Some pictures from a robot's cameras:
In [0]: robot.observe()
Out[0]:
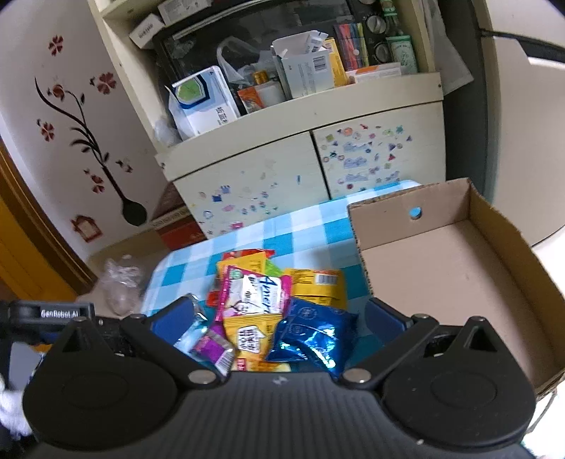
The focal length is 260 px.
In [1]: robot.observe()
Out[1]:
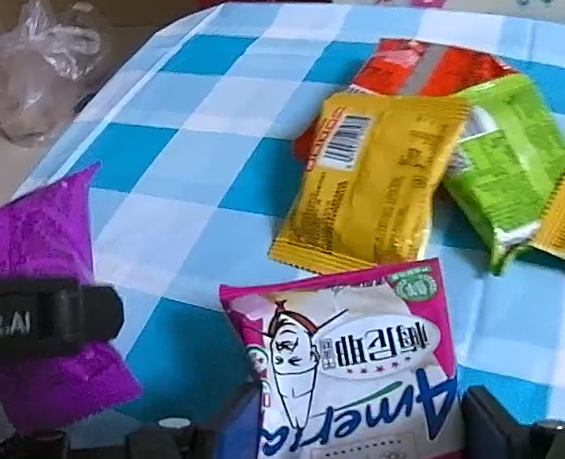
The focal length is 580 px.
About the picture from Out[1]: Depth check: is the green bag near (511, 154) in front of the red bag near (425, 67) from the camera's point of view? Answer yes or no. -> Yes.
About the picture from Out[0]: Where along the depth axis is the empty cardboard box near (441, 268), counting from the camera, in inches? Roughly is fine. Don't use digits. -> Eleven inches.
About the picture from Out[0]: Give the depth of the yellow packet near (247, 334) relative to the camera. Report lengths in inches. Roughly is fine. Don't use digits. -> Eleven inches.
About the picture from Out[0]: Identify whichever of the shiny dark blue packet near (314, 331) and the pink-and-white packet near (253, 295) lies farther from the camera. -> The pink-and-white packet.
